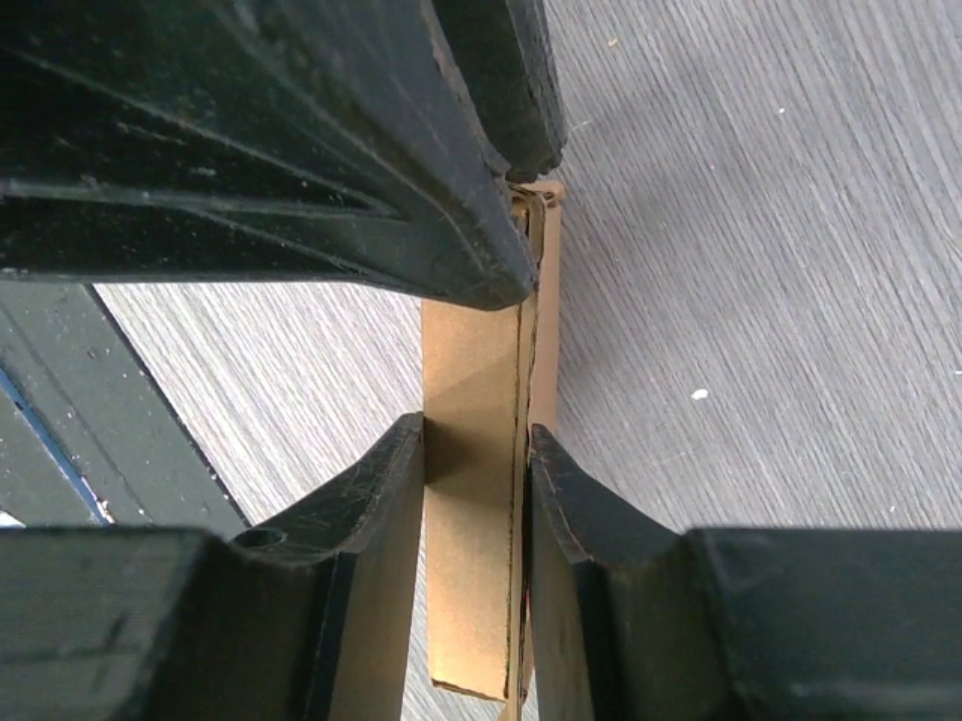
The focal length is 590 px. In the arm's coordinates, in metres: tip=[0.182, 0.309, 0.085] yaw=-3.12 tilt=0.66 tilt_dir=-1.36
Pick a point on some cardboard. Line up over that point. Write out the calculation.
Cardboard: at (489, 361)
Spot straight below the gripper: (472, 430)
Gap right in the picture ≈ 0.006 m
Gap up in the picture ≈ 0.022 m
Picture right, in the arm's axes = (cos(yaw), sin(yaw)) = (cos(-3.12), sin(-3.12)) = (-1.000, -0.022)
Picture up, in the arm's axes = (-sin(yaw), cos(yaw)) = (0.022, -1.000)
Move = gap right · picture right + gap up · picture up = 0.006 · (-1.000, -0.022) + 0.022 · (0.022, -1.000) = (-0.006, -0.022) m
New position = tip + move = (0.182, 0.309) + (-0.006, -0.022) = (0.176, 0.287) m
Distance to move = √((-0.006)² + (-0.022)²) = 0.023 m
Lined up to begin with (within 0.02 m)? 0.023 ≥ 0.02, so no
